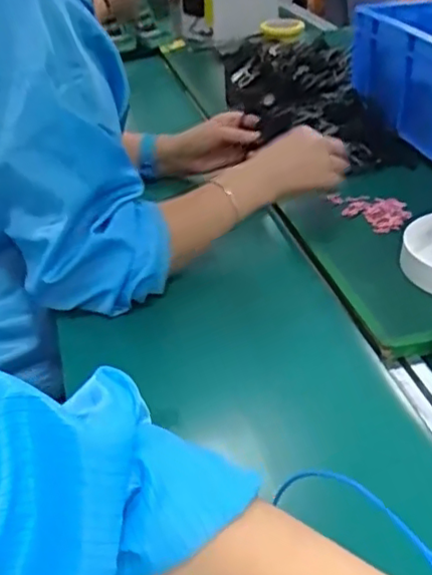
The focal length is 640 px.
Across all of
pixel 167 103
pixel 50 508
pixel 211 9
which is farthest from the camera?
pixel 211 9

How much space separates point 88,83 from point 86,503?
490 millimetres

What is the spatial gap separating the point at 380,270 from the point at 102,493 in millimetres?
575

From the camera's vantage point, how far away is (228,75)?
1.183 m

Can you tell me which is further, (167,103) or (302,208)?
(167,103)

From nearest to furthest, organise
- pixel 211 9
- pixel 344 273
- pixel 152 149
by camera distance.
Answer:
pixel 344 273 < pixel 152 149 < pixel 211 9

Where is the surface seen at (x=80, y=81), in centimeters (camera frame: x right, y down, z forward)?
(-12.5, -18.6, 64.1)

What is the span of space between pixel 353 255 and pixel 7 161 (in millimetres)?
400

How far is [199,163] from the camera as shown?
2.990ft

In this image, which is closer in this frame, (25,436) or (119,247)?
(25,436)

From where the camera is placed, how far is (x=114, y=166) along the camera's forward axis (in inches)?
25.77

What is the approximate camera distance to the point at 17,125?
0.613 metres

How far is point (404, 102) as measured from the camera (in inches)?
37.91

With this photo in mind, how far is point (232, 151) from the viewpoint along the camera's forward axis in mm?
914

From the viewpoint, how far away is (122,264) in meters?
0.666

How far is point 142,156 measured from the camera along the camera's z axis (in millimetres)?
942

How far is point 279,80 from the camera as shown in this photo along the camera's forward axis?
1142mm

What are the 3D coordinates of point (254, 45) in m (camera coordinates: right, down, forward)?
(0.070, -0.427, 1.252)

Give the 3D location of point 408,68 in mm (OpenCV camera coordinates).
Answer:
(258, -286, 919)

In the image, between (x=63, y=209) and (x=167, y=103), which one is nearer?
(x=63, y=209)

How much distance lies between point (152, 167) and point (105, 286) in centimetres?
29.6

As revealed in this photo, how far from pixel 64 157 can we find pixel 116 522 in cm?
44.2

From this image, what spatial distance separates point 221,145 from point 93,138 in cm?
31.8
